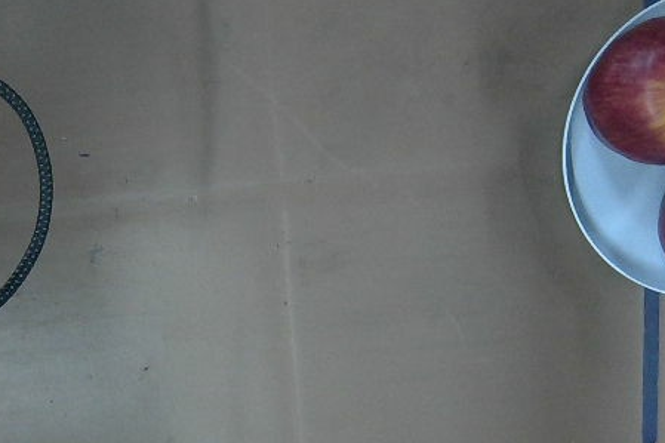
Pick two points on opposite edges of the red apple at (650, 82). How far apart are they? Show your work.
Physical size ≈ 7.6 cm
Edges: (650, 20), (650, 162)
Apparent size = 162 - 20 = 142 px
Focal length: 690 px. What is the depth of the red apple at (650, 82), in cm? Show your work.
Depth = focal length * physical size / apparent size = 690 * 7.6 / 142 = 36.9 cm
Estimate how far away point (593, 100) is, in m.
0.384
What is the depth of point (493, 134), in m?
0.427
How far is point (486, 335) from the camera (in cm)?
44.9
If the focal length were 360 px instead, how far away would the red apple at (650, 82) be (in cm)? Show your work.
Depth = focal length * physical size / apparent size = 360 * 7.6 / 142 = 19.3 cm
